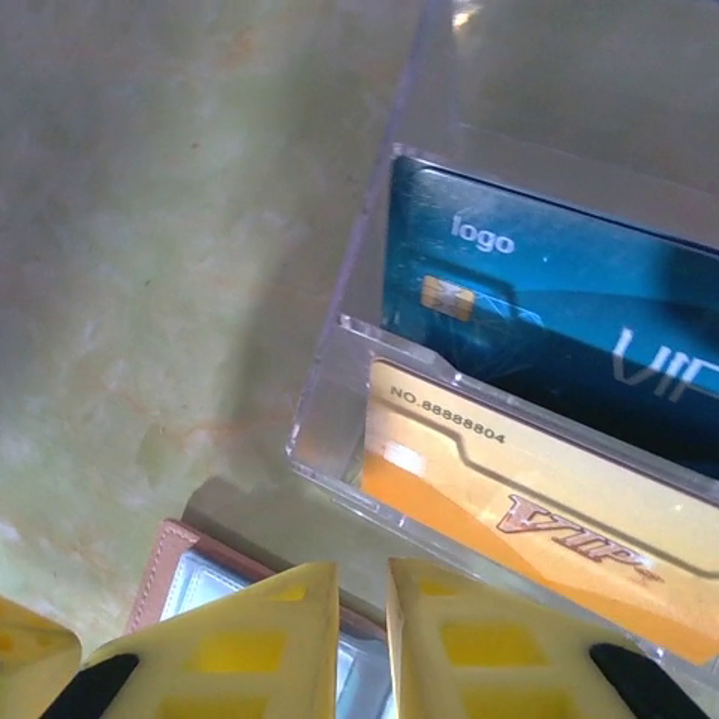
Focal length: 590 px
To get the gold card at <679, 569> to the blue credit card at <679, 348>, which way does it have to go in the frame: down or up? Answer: up
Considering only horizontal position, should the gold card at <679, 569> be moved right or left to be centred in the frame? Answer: left
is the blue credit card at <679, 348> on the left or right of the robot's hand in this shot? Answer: right
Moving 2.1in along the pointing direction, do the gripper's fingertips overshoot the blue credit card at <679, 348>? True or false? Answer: true
